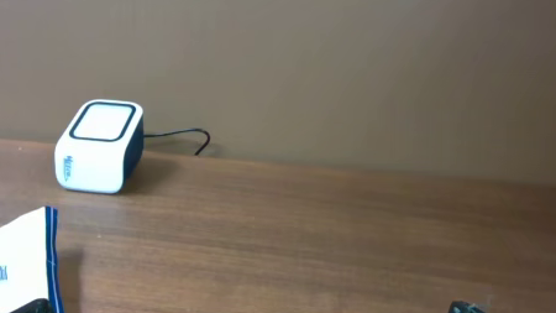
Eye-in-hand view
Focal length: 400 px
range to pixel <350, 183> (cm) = 58
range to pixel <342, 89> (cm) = 59
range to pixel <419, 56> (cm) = 57
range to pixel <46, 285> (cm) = 29
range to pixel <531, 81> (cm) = 58
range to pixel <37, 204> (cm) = 46
